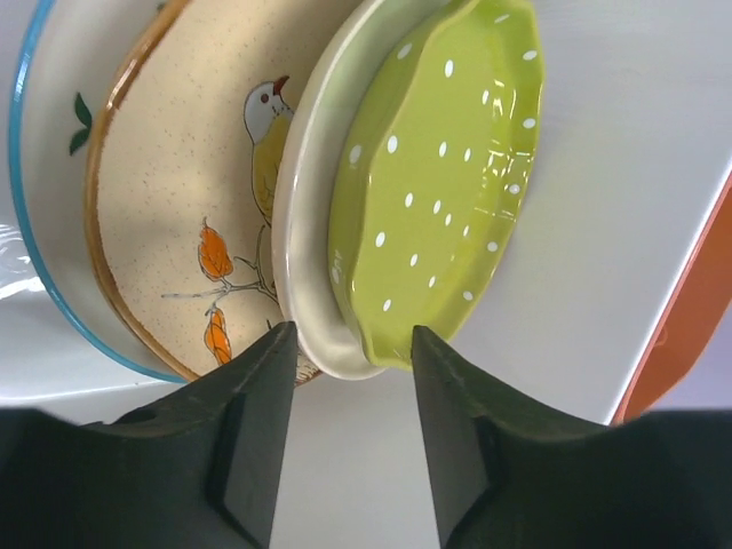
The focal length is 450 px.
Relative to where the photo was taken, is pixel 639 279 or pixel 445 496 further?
pixel 639 279

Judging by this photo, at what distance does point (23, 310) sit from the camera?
0.168 metres

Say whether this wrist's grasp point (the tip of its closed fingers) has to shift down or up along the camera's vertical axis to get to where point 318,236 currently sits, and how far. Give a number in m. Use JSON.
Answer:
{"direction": "up", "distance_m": 0.036}

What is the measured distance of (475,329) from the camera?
0.342 m

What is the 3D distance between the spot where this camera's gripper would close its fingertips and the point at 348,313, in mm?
51

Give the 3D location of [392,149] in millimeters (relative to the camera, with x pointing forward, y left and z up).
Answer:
(189, -15, 55)

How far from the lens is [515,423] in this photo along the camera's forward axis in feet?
0.227

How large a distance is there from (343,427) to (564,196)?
208mm

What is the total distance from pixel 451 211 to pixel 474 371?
171mm

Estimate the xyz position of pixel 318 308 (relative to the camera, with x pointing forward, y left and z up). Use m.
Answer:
(0.208, 0.018, -0.014)

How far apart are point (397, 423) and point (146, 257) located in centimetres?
17.2

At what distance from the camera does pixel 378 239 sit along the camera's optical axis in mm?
204

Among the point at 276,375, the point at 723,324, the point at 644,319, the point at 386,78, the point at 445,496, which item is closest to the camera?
the point at 445,496

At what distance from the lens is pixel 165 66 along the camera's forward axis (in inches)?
5.33

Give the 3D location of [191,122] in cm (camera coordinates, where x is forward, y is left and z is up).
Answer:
(15.5, 5.7, 5.4)

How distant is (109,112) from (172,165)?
0.109 ft

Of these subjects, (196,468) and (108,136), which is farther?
(108,136)

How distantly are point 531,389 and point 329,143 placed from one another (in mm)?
233

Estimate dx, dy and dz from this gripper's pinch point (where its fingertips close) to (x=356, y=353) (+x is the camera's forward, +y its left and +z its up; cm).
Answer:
(9.5, -0.1, -2.3)

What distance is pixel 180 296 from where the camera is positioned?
175mm

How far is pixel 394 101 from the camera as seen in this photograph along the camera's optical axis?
170 mm

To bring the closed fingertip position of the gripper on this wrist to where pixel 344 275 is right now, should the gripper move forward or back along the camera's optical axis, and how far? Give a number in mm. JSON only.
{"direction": "forward", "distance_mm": 37}

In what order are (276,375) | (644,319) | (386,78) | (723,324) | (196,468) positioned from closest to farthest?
(196,468), (276,375), (386,78), (644,319), (723,324)

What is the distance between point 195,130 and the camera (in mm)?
157

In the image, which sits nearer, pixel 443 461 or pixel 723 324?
pixel 443 461

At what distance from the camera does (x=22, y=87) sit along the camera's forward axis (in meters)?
0.119

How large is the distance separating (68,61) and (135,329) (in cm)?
8.4
